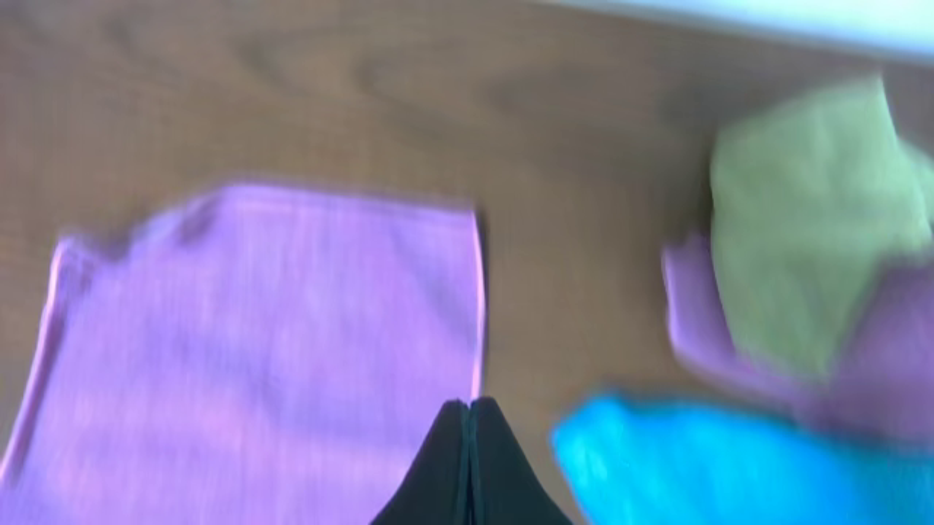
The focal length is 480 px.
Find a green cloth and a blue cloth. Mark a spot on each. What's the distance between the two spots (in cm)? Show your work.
Green cloth: pixel (822, 183), depth ≈ 31.4 cm
Blue cloth: pixel (686, 464), depth ≈ 30.8 cm
Difference across the image ≈ 20.8 cm
Depth difference = 31.4 − 30.8 = 0.6 cm
Total distance = √(difference across the image² + depth difference²) = √(20.8² + 0.6²) = 20.8 cm
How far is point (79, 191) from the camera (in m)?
0.345
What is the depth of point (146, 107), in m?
0.359
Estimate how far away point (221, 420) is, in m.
0.314
